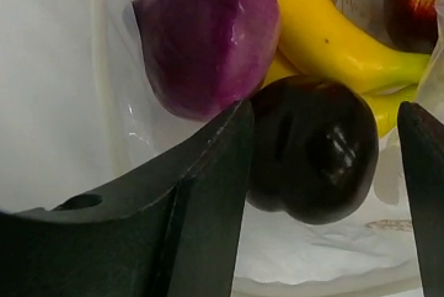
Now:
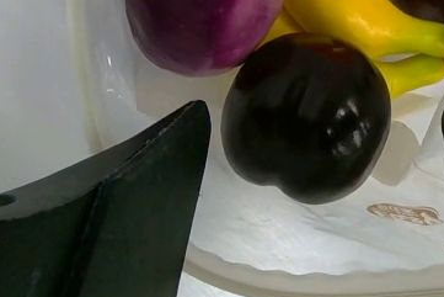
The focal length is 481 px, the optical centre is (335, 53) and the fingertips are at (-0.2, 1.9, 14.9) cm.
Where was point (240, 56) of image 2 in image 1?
[239, 99]
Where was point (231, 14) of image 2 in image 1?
[227, 65]
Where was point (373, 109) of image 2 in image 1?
[359, 135]
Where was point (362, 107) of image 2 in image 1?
[348, 134]
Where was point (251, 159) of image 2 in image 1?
[258, 188]
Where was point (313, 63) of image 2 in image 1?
[300, 99]
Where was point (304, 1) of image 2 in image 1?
[299, 48]
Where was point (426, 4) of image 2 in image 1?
[413, 39]
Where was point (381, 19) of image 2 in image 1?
[369, 56]
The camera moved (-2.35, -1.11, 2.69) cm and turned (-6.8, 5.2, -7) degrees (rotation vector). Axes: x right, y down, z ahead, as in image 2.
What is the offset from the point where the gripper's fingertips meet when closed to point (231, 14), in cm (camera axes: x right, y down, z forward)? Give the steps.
Match in image 1: (227, 65)
Lens distortion: small
With the camera's turn undone = (227, 65) rotated by (6.8, -5.2, 7) degrees = (182, -9)
Parallax in x = 182 - 231 = -49 px
Pixels from centre = 182 - 335 = -153 px
Depth = (focal length × move right - pixels from centre × move ahead) / parallax = (481 × (-2.35) - (-153) × 2.69) / (-49) = (-1130.35 - (-411.57)) / (-49) = -718.78 / (-49) = 14.7 cm
Right of the camera = (x - centre x) × depth / focal length = (231 - 335) × 14.7 / 481 = -3.2 cm
Down from the camera = (y - centre y) × depth / focal length = (14 - 53) × 14.7 / 481 = -1.2 cm
Offset = (right, down, depth) - fingertips = (-3.2, -1.2, 14.7) - (-0.2, 1.9, 14.9) = (-3.0, -3.1, -0.2) cm
Between the fingers? no
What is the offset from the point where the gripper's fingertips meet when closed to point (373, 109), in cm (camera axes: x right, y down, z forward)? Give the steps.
Match in image 1: (359, 135)
Lens distortion: small
With the camera's turn undone = (359, 135) rotated by (6.8, -5.2, 7) degrees = (309, 77)
Parallax in x = 309 - 373 = -64 px
Pixels from centre = 309 - 335 = -26 px
Depth = (focal length × move right - pixels from centre × move ahead) / parallax = (481 × (-2.35) - (-26) × 2.69) / (-64) = (-1130.35 - (-69.94)) / (-64) = -1060.41 / (-64) = 16.6 cm
Right of the camera = (x - centre x) × depth / focal length = (373 - 335) × 16.6 / 481 = 1.3 cm
Down from the camera = (y - centre y) × depth / focal length = (109 - 53) × 16.6 / 481 = 1.9 cm
Offset = (right, down, depth) - fingertips = (1.3, 1.9, 16.6) - (-0.2, 1.9, 14.9) = (1.5, 0.0, 1.7) cm
Between the fingers? maybe
